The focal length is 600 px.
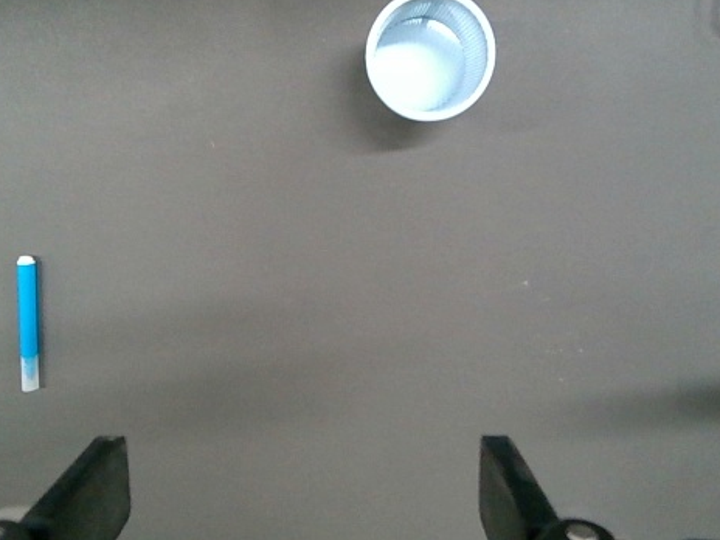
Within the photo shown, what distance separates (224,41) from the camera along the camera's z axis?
0.503m

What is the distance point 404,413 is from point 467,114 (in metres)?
0.286

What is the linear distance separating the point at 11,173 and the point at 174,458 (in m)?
0.313

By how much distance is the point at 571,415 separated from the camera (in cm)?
59.0

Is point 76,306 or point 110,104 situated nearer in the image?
point 110,104

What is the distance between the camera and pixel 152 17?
497 millimetres

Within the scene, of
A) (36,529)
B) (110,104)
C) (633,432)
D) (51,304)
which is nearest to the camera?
(36,529)

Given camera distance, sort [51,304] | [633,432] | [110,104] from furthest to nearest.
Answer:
[633,432] → [51,304] → [110,104]

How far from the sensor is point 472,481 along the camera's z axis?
605mm

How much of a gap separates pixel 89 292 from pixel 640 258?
50.9cm

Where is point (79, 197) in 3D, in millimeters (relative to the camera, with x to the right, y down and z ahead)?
(-255, -66, 532)

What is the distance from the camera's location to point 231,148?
1.720ft

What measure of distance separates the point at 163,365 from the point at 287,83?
289mm

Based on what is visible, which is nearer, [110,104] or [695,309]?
[110,104]

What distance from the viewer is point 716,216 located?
21.56 inches

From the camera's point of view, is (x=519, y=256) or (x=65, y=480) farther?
(x=519, y=256)

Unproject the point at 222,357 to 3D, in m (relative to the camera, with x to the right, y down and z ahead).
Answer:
(-0.131, 0.083, 0.570)

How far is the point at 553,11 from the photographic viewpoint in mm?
504

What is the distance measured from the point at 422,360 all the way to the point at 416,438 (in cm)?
8.0

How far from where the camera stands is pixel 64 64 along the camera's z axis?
50.4 cm

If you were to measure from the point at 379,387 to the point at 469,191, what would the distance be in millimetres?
202

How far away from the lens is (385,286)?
55.7 centimetres

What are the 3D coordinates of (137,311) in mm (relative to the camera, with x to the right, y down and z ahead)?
(-210, 39, 558)
